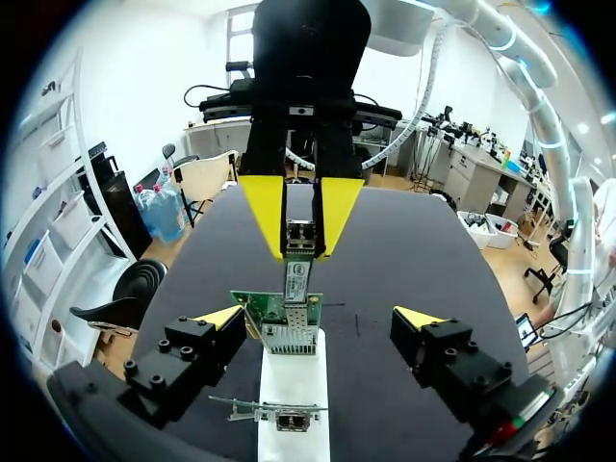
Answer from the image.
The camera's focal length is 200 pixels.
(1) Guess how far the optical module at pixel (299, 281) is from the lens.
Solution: around 117 mm
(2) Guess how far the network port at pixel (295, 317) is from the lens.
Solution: around 146 mm
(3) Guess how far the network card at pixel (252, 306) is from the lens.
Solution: around 142 mm
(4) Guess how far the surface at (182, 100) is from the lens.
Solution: around 1731 mm
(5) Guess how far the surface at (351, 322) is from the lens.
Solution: around 266 mm
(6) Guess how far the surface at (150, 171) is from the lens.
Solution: around 1590 mm
